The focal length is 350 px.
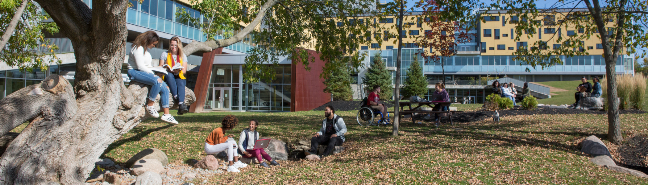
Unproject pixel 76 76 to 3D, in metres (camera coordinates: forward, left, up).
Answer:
(3.84, 2.74, 0.18)

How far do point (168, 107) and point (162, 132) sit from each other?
442 centimetres

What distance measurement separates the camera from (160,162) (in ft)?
19.6

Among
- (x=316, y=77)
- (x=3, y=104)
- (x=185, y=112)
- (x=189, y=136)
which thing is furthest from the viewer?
(x=316, y=77)

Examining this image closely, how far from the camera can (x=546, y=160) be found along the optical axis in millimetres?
5574

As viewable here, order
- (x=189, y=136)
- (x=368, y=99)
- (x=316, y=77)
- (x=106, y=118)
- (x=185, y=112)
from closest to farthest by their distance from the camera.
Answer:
1. (x=106, y=118)
2. (x=185, y=112)
3. (x=189, y=136)
4. (x=368, y=99)
5. (x=316, y=77)

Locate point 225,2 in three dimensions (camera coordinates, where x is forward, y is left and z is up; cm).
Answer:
(927, 265, 240)

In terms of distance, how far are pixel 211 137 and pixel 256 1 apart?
4.67m

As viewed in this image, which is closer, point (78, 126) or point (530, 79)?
point (78, 126)

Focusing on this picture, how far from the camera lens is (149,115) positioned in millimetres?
4551

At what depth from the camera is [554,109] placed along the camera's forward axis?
39.6 feet

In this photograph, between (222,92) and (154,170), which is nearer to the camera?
(154,170)

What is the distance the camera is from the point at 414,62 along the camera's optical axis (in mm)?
35594

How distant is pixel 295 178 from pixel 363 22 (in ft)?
17.6

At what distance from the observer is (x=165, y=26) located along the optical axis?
80.1 ft

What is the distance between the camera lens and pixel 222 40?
20.2ft

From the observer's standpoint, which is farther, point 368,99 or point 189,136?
point 368,99

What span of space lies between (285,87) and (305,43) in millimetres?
14844

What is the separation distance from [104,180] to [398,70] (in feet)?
19.2

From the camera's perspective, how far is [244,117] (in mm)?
13336

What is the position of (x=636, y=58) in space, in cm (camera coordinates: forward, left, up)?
(775, -701, 76)

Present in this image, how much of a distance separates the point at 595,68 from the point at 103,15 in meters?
58.9

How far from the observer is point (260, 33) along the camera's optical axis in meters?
9.62
